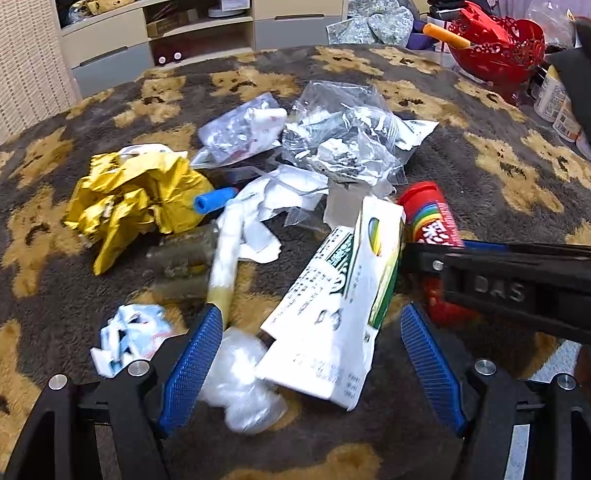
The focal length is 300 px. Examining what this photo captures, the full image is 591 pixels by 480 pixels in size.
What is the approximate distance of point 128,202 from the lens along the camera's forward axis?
0.168 meters

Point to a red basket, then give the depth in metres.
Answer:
(496, 48), 0.352 metres

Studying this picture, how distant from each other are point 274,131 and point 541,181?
0.943 ft

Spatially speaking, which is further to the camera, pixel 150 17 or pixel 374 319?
pixel 150 17

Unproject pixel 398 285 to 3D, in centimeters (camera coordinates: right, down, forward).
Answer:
(6.3, 2.8, 18.0)

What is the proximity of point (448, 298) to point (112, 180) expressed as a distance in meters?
0.191

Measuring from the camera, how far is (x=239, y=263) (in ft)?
0.625

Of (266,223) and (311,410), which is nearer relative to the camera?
(311,410)

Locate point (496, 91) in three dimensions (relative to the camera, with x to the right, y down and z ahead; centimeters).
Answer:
(37.1, -27.6, 42.3)

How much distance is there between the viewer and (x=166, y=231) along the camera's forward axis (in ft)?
0.630

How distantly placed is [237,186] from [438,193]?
0.467 feet

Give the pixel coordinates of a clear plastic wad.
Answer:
(240, 384)

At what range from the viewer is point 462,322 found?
15.8 cm

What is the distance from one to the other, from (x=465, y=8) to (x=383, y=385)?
65.7 centimetres

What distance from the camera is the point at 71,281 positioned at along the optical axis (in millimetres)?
177

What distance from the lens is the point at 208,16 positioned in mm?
1195

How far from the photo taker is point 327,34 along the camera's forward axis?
4.331 ft

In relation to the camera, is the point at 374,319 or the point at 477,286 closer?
the point at 477,286

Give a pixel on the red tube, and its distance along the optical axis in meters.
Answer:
(430, 220), 0.175 meters

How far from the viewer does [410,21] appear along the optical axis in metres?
1.184

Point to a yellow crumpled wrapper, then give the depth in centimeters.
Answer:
[137,202], 17.0 centimeters
